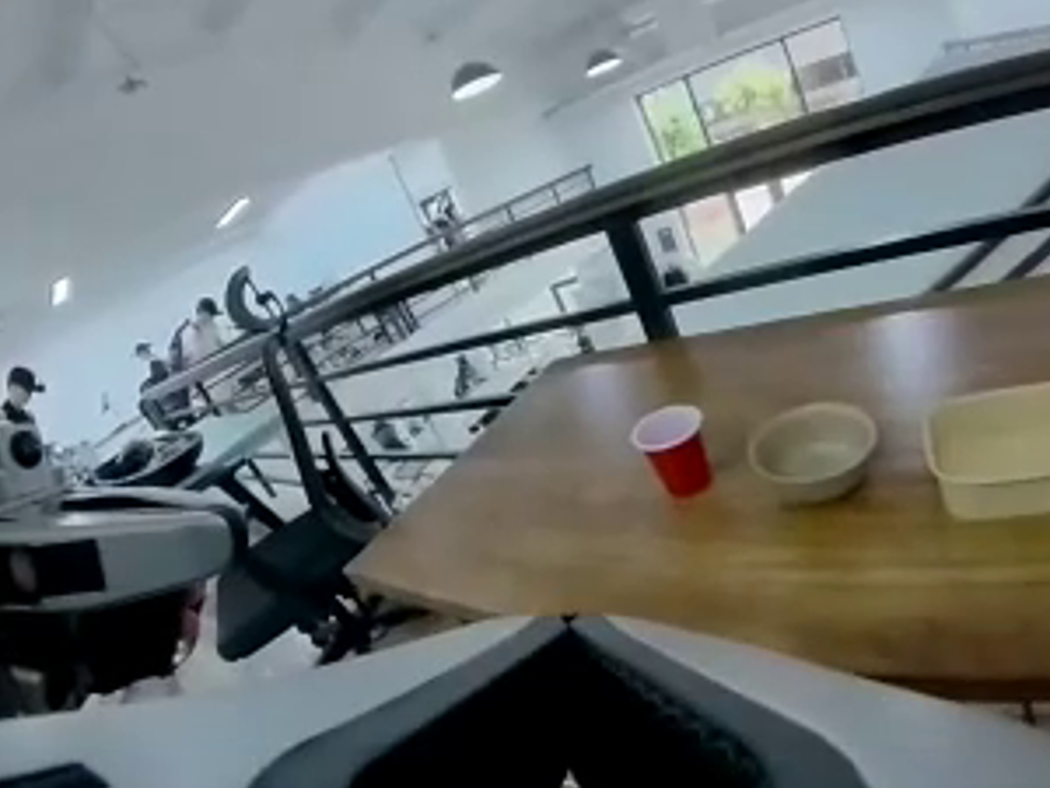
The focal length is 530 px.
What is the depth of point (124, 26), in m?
2.99
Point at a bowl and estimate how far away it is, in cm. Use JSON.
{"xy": [810, 453], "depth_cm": 46.6}
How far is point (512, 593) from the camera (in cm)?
49.0
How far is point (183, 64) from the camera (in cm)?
399.7
